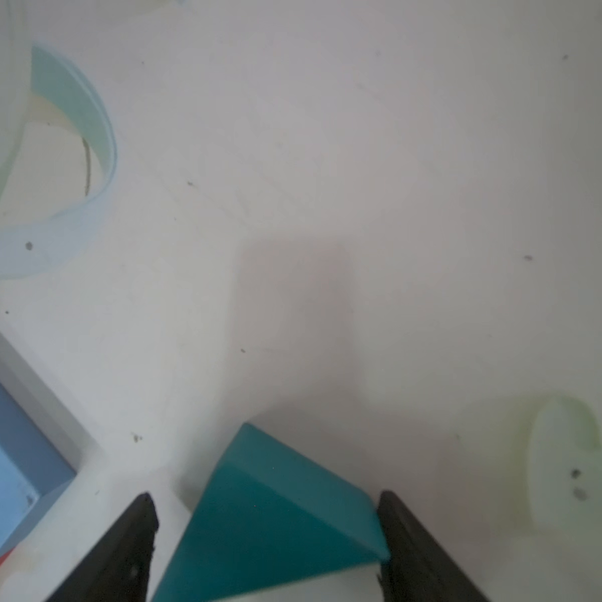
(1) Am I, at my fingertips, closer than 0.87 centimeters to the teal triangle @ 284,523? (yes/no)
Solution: no
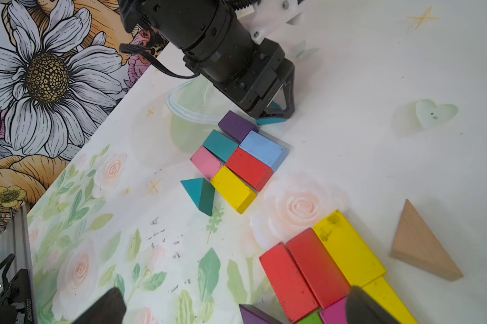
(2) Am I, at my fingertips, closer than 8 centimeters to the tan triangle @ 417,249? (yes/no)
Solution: no
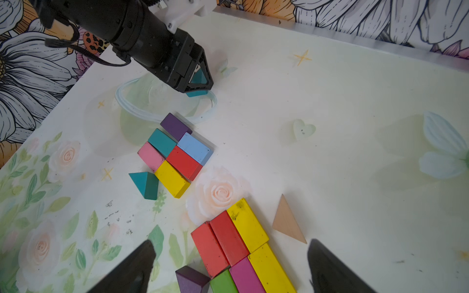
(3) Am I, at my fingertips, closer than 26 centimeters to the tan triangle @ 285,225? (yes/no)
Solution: yes
